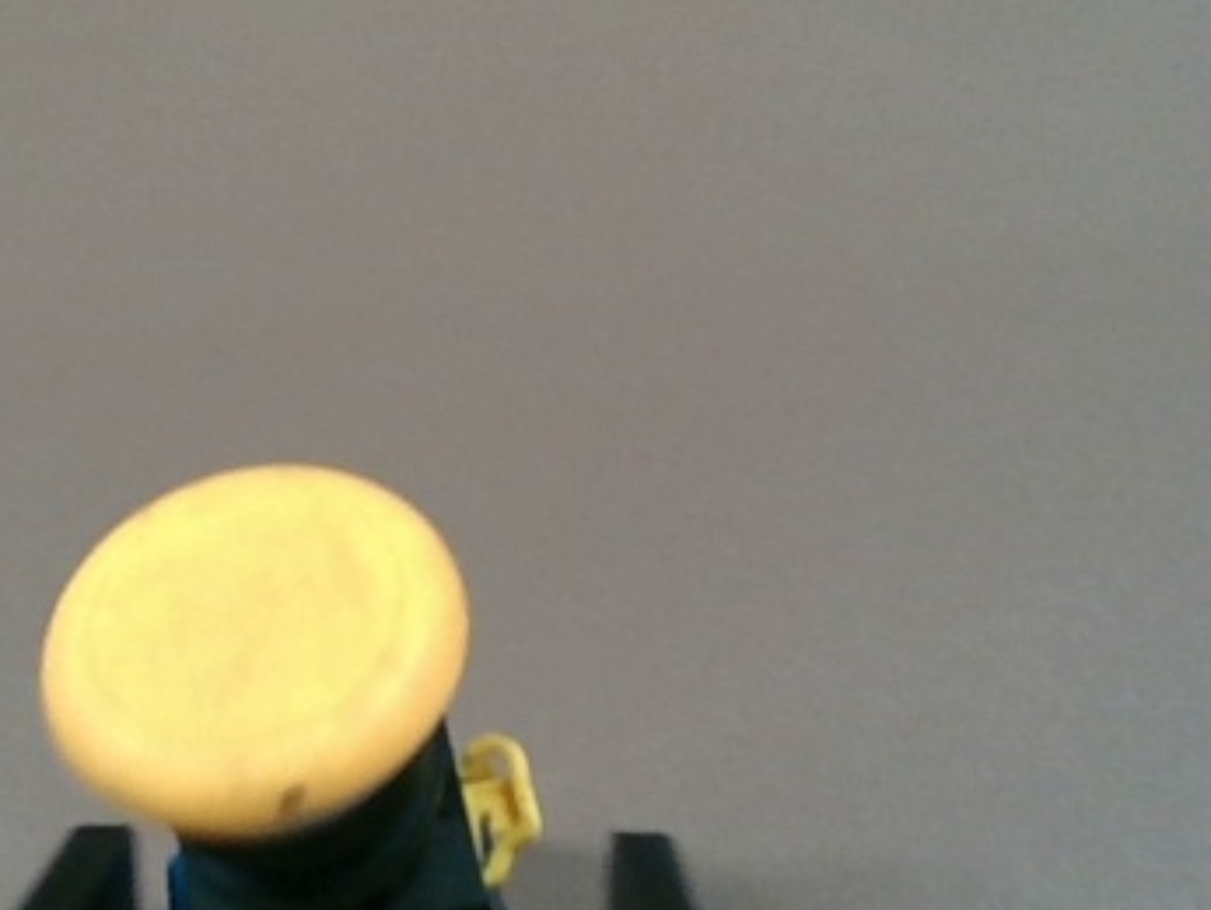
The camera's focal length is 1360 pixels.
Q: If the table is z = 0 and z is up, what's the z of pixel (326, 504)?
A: 80 millimeters
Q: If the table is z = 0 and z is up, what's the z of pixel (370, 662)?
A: 79 millimeters
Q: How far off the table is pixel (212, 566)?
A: 80 millimeters
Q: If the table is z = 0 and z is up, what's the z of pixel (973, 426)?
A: 0 millimeters
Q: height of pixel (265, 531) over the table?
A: 80 millimeters
